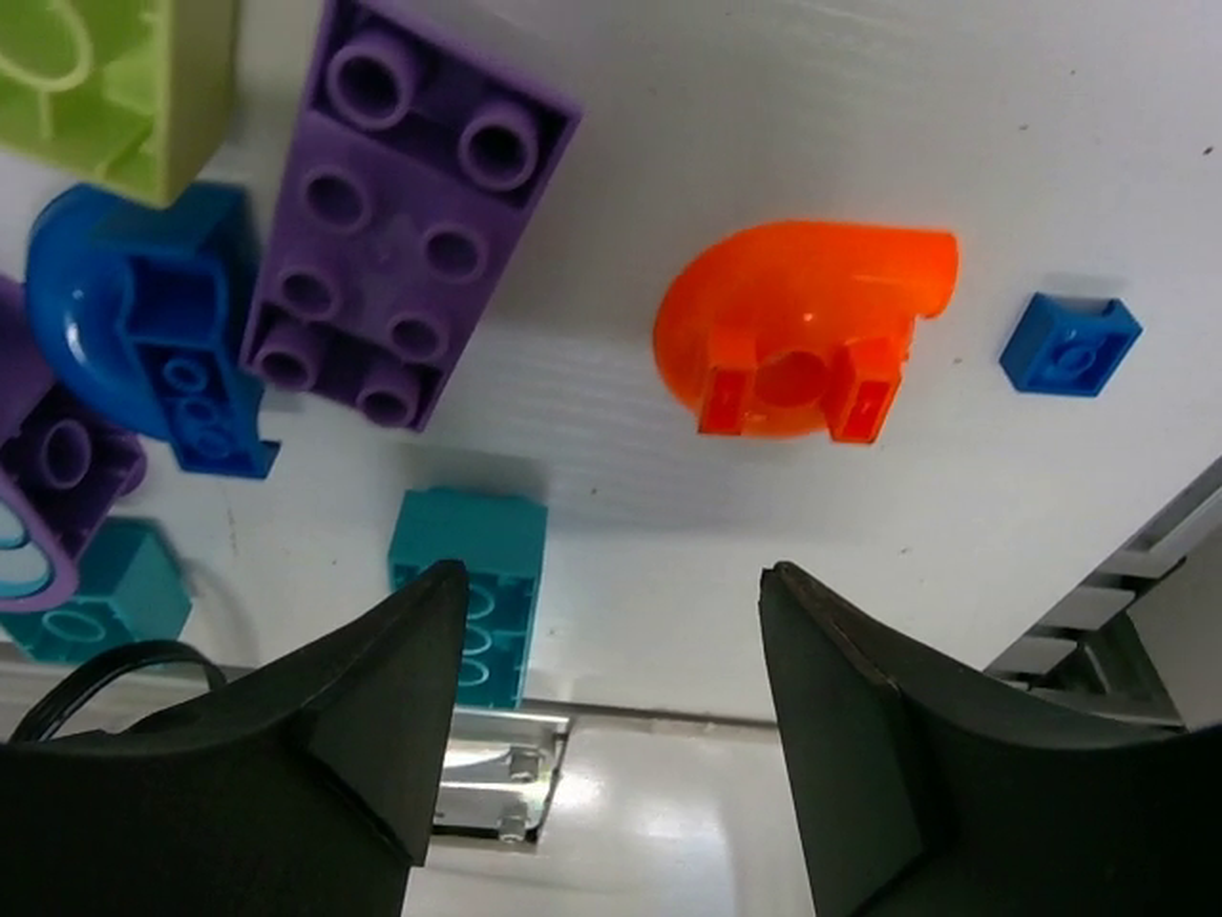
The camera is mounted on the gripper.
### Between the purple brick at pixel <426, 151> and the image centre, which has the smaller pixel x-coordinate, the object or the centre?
the object

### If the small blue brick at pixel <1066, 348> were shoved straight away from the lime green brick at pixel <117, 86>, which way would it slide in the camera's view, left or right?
right

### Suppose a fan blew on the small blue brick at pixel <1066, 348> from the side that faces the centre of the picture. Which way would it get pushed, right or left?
right

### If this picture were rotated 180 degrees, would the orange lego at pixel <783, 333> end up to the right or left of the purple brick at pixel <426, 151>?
left

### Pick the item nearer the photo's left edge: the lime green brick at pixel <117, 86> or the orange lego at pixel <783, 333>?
the lime green brick

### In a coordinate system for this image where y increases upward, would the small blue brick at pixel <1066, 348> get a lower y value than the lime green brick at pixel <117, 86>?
yes

